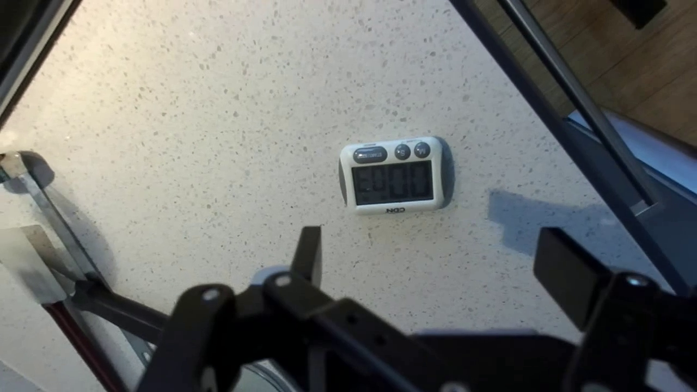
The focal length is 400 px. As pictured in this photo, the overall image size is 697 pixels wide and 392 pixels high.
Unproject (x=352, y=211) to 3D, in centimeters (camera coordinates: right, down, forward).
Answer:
(0.1, 1.2, 33.2)

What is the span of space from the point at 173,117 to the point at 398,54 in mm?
189

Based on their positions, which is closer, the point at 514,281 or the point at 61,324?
the point at 514,281

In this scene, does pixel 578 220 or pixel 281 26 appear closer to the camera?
pixel 281 26

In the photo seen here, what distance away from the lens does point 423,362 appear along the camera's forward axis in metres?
0.075

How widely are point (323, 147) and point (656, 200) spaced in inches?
12.83

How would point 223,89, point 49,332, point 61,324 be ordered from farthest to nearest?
1. point 49,332
2. point 61,324
3. point 223,89

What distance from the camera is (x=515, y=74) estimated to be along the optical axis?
0.293m

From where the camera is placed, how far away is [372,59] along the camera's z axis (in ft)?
0.968

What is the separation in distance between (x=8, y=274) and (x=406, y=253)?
1.362ft

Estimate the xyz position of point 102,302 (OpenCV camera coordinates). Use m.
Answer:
(-0.250, 0.105, 0.402)

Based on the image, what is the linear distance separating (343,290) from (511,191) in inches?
6.87

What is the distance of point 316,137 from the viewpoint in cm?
32.4

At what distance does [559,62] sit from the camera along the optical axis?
34.8cm

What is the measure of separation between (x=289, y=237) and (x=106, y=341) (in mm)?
263

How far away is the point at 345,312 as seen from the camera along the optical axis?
94 millimetres

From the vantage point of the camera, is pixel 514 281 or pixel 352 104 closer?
pixel 352 104

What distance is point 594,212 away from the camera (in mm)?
323

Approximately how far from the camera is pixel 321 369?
0.098 m

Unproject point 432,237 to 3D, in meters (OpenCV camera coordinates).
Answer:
(0.070, 0.034, 0.347)

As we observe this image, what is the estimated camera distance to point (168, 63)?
1.028 feet

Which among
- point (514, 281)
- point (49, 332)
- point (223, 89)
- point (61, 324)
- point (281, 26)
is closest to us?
point (281, 26)

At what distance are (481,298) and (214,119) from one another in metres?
0.282
